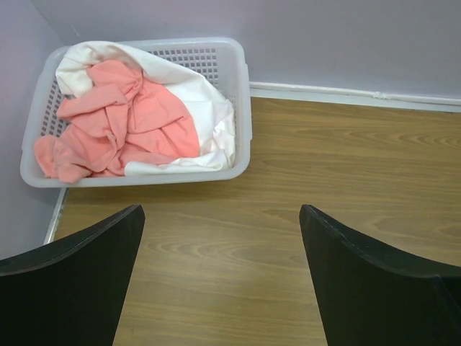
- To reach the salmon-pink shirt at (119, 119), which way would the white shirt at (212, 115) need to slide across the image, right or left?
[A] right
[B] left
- [B] left
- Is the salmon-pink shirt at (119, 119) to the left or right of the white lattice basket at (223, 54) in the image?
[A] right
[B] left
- [B] left
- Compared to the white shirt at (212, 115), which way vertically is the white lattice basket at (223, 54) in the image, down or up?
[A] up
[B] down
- [A] up
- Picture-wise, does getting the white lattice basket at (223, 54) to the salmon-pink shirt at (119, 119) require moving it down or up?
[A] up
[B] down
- [B] down
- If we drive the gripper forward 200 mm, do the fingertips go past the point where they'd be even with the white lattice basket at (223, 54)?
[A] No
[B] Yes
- [A] No
